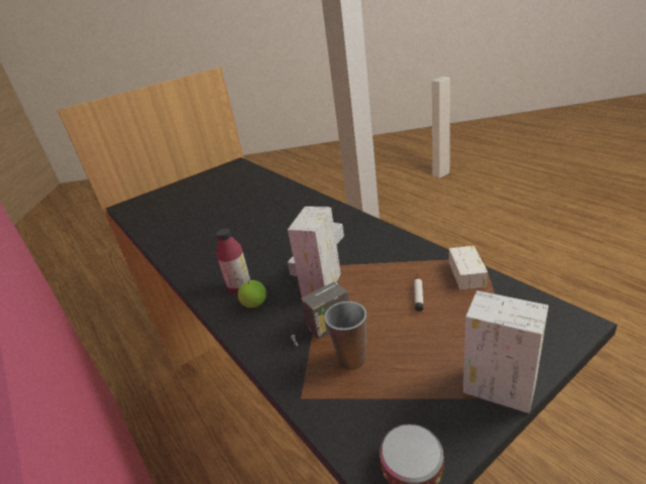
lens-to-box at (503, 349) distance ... 62.6 cm
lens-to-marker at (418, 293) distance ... 90.6 cm
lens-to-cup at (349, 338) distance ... 73.3 cm
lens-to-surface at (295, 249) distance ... 90.6 cm
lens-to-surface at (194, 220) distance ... 137.4 cm
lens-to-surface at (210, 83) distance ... 162.4 cm
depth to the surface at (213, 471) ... 153.2 cm
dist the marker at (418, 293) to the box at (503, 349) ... 29.0 cm
